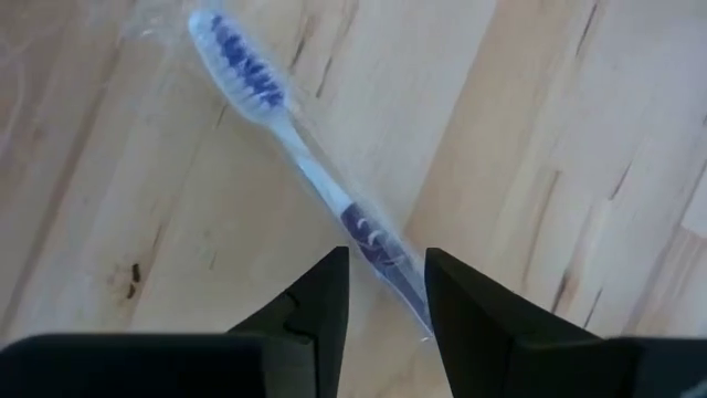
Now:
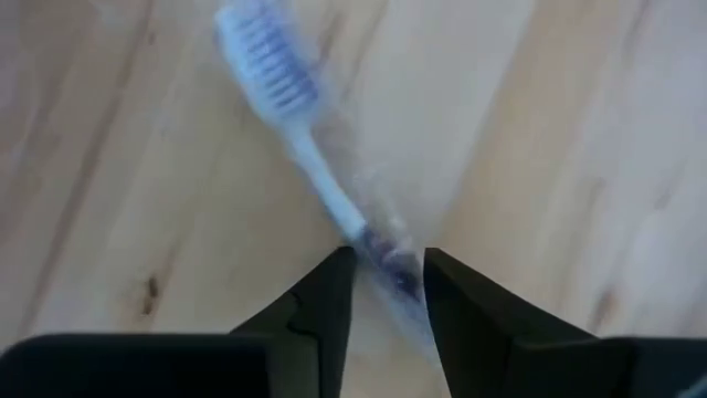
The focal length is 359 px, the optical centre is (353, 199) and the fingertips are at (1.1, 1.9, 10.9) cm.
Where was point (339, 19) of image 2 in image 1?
[313, 21]
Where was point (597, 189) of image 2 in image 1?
[554, 181]
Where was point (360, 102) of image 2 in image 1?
[336, 101]
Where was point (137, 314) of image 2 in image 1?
[121, 299]
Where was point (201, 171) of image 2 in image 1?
[183, 164]
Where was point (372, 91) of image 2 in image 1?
[344, 90]
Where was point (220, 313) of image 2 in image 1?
[207, 300]
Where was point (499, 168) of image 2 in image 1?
[462, 162]
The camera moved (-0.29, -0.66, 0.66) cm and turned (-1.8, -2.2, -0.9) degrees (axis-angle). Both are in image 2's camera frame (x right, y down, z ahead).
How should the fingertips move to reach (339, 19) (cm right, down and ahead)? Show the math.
Match in image 1: (313, 21)
Lens distortion: small
With the camera's turn undone = (313, 21) rotated by (1.8, 2.2, 0.9) degrees = (329, 7)
Shift in y = 7 - 19 = -12 px
Pixels from centre = 7 - 199 = -192 px
Depth = (focal length * move down - pixels from centre * move ahead) / shift = (359 * (-0.66) - (-192) * 0.66) / (-12) = (-236.94 - (-126.72)) / (-12) = -110.22 / (-12) = 9.2 cm
Right of the camera = (x - centre x) * depth / focal length = (339 - 353) * 9.2 / 359 = -0.4 cm
Down from the camera = (y - centre y) * depth / focal length = (19 - 199) * 9.2 / 359 = -4.6 cm
From the fingertips = (right, down, depth) - fingertips = (-0.4, -4.6, 9.2) - (1.1, 1.9, 10.9) = (-1.5, -6.5, -1.7) cm
If I closed now, would that point be between the fingertips? no
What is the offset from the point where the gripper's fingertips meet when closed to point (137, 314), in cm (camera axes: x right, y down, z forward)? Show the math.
Match in image 1: (121, 299)
Lens distortion: small
With the camera's turn undone = (121, 299) rotated by (1.8, 2.2, 0.9) degrees = (140, 281)
Shift in y = 281 - 314 = -33 px
Pixels from centre = 281 - 199 = 82 px
Depth = (focal length * move down - pixels from centre * move ahead) / shift = (359 * (-0.66) - 82 * 0.66) / (-33) = (-236.94 - 54.12) / (-33) = -291.06 / (-33) = 8.8 cm
Right of the camera = (x - centre x) * depth / focal length = (137 - 353) * 8.8 / 359 = -5.3 cm
Down from the camera = (y - centre y) * depth / focal length = (314 - 199) * 8.8 / 359 = 2.8 cm
From the fingertips = (right, down, depth) - fingertips = (-5.3, 2.8, 8.8) - (1.1, 1.9, 10.9) = (-6.4, 0.9, -2.1) cm
If I closed now, would that point be between the fingertips? no
